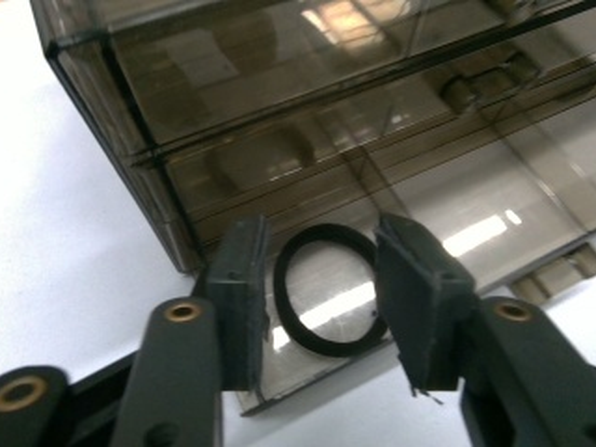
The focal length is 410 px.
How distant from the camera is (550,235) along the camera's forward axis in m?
0.171

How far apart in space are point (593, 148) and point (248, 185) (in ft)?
0.550

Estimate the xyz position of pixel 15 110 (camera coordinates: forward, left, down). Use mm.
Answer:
(192, 139, -56)

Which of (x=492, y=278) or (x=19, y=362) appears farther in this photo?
(x=492, y=278)

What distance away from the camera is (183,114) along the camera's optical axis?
91mm

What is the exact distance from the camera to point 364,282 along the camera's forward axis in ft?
0.516

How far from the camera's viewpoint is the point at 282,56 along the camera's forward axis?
92 mm

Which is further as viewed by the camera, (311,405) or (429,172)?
(429,172)

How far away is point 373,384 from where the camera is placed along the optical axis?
0.141 metres

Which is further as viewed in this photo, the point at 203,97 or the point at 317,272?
the point at 317,272

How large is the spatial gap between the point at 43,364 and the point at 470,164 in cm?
19.0

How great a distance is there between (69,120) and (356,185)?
14.1 cm

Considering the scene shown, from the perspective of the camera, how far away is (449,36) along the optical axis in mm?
114

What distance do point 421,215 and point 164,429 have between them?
14.5 centimetres

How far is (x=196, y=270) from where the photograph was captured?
6.10 inches

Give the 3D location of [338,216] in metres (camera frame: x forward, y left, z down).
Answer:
(0.169, -0.016, -0.003)

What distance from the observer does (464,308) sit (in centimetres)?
7.1
